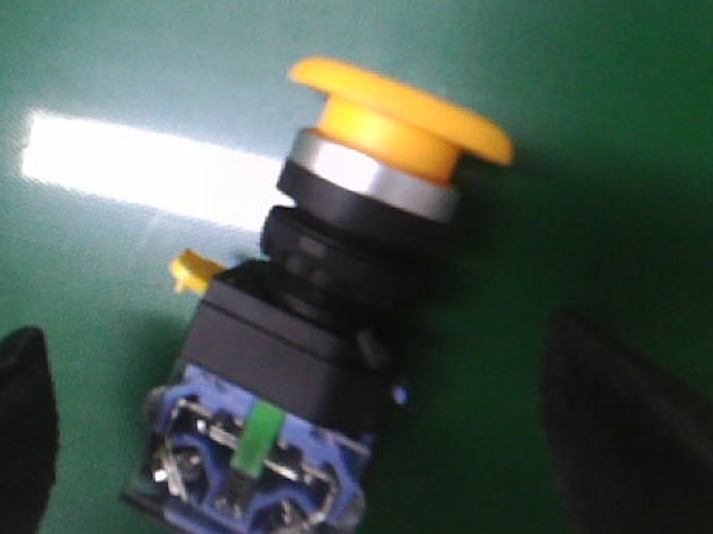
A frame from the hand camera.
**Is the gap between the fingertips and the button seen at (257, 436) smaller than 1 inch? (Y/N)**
Y.

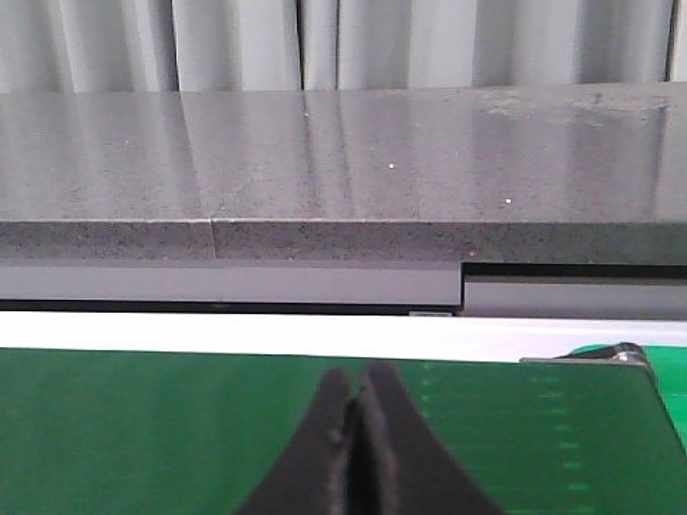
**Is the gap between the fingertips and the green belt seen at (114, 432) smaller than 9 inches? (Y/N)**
N.

